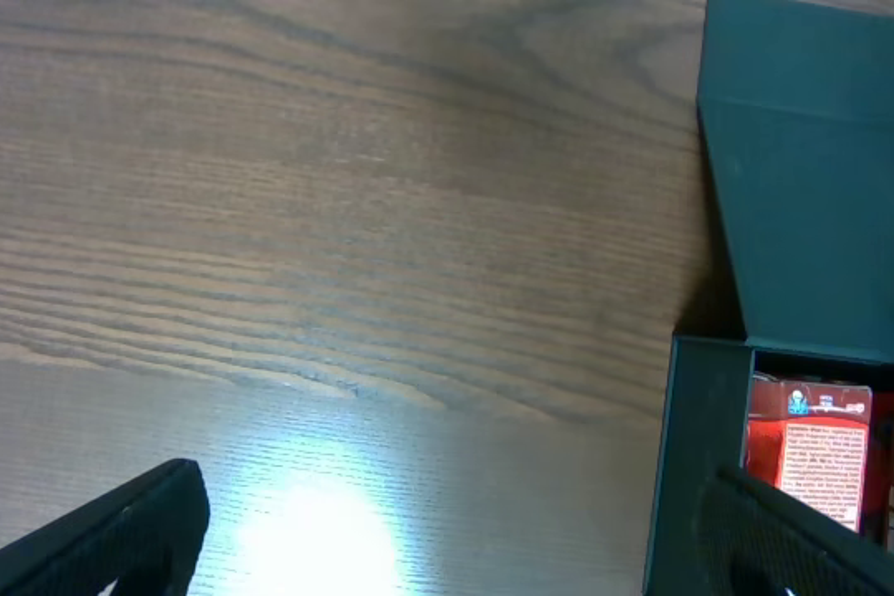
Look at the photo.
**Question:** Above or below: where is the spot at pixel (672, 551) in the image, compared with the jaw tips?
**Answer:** below

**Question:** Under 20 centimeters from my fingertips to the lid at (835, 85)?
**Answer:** no

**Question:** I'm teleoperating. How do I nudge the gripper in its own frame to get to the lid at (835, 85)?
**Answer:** right: 27.2 centimeters, up: 4.3 centimeters, forward: 33.2 centimeters

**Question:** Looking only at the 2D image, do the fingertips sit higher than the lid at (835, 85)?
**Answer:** no

